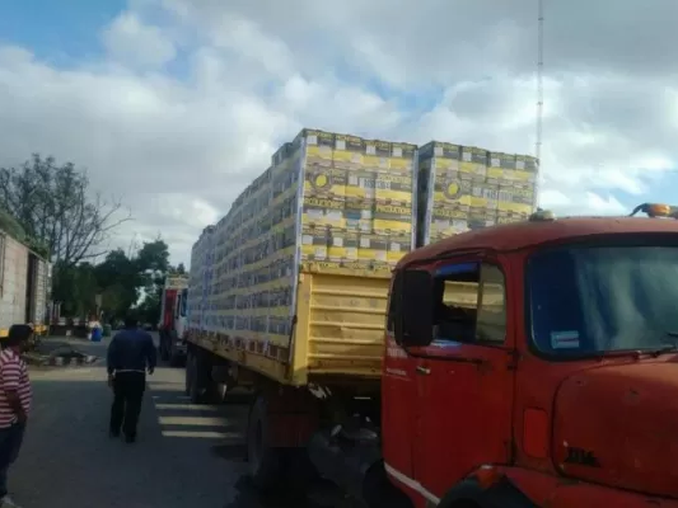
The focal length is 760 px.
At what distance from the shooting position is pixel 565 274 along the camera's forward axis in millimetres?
3366

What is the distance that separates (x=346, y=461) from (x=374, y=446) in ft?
1.57

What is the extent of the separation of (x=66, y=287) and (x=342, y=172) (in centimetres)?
4778

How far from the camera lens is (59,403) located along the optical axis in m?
14.3

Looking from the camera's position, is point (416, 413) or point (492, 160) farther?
point (492, 160)

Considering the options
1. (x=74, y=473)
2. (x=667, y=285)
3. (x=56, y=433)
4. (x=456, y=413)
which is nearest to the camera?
(x=667, y=285)

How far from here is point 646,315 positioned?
3213mm

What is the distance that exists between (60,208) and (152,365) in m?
41.8

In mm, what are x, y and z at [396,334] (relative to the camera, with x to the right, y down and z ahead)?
(317, 447, 4214)

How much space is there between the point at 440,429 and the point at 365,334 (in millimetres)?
2571

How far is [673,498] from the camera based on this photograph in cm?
259

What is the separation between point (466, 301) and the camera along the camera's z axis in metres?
4.26

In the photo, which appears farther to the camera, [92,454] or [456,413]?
[92,454]

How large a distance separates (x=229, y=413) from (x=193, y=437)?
267cm

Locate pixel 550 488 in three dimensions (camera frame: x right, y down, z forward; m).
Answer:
(0.82, 0.92, 2.99)

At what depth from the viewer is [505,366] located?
347cm

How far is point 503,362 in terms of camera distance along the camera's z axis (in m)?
3.49

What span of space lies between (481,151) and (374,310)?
5.73 ft

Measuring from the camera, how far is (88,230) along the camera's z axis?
50717 mm

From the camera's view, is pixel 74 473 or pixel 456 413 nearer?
pixel 456 413

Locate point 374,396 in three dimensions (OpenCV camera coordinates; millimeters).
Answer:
(315, 1267, 6742)

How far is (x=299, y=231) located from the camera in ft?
21.5

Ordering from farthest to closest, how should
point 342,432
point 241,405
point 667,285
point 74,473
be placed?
point 241,405, point 74,473, point 342,432, point 667,285
